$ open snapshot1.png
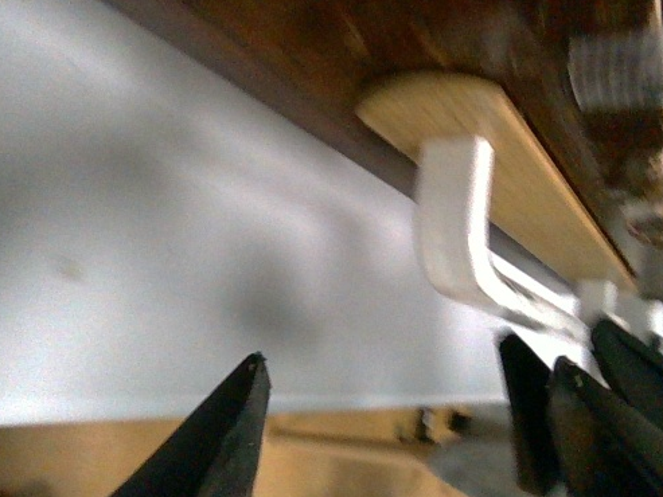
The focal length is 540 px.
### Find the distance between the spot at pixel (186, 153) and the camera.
Approx. 23.8 centimetres.

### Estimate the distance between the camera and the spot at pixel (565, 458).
Approx. 9.0 centimetres.

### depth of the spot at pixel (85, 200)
Approx. 20.0 centimetres.

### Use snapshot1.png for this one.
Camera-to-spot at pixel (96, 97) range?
Approx. 20.6 centimetres.

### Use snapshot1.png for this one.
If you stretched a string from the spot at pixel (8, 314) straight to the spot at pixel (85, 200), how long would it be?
Approx. 4.8 centimetres.

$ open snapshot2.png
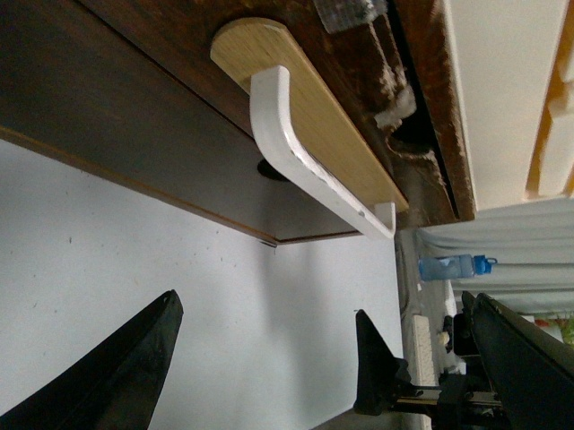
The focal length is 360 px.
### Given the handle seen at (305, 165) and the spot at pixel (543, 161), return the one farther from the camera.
The spot at pixel (543, 161).

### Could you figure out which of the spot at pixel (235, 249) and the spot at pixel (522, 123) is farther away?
The spot at pixel (235, 249).

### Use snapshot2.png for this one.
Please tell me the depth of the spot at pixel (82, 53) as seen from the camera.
Approx. 12.5 centimetres.

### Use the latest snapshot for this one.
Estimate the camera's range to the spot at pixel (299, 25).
Approx. 11.3 centimetres.

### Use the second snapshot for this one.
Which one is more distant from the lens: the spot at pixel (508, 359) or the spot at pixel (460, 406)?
The spot at pixel (460, 406).

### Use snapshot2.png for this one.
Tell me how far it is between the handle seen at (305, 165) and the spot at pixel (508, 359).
Approx. 8.6 centimetres.

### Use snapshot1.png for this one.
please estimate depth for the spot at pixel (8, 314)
Approx. 17.8 centimetres.

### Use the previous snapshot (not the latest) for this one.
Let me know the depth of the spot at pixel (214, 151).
Approx. 25.2 centimetres.

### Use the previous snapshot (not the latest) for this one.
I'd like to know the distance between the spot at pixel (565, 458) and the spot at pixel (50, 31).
Approx. 20.9 centimetres.

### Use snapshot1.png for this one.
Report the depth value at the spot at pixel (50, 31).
Approx. 19.4 centimetres.

